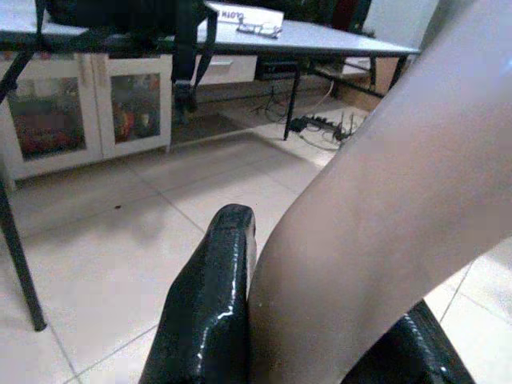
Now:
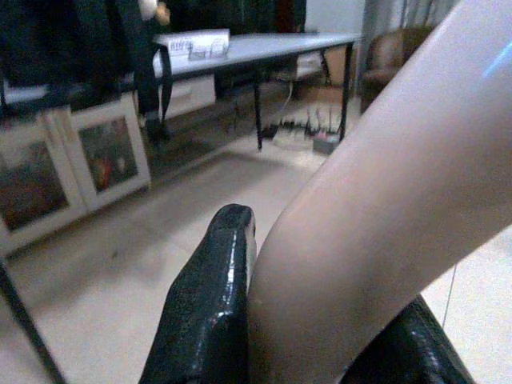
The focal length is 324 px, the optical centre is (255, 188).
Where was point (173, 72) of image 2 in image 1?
[217, 40]
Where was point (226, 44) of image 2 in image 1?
[278, 26]
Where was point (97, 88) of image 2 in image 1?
[136, 40]
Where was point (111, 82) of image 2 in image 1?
[151, 38]
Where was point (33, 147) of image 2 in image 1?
[65, 83]
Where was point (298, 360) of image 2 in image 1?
moved
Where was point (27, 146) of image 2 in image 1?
[60, 80]
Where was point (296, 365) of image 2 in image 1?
moved
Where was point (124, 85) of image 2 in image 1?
[163, 43]
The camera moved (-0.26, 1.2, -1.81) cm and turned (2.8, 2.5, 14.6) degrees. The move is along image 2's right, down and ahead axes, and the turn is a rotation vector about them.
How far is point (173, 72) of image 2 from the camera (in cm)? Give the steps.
Same point in image 1: (217, 40)
Lens distortion: small
With the camera's turn undone = (217, 40) rotated by (-2.8, -2.5, -14.6) degrees = (170, 73)
Parallax in x = 170 − 173 = -3 px, too small to triangulate
Depth by eye ≈ 72.3 cm
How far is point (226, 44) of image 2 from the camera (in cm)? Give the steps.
Same point in image 1: (278, 26)
Lens distortion: small
With the camera's turn undone = (278, 26) rotated by (-2.8, -2.5, -14.6) degrees = (225, 46)
Parallax in y = 46 − 44 = 2 px, too small to triangulate
Depth by eye ≈ 118.6 cm
